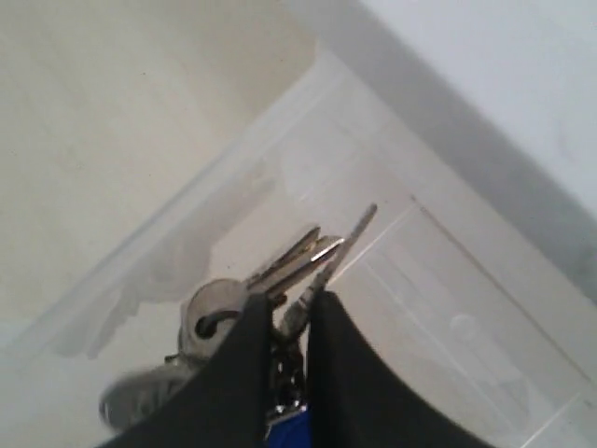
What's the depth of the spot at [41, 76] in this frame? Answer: approximately 33 centimetres
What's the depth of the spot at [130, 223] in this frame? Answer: approximately 30 centimetres
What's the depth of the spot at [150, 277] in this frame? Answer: approximately 29 centimetres
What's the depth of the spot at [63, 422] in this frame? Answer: approximately 26 centimetres
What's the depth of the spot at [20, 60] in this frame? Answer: approximately 33 centimetres
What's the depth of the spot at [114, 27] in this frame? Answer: approximately 34 centimetres
